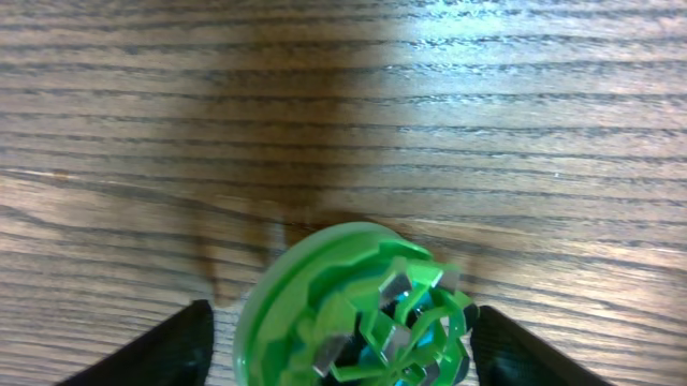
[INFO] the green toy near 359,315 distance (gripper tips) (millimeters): 21
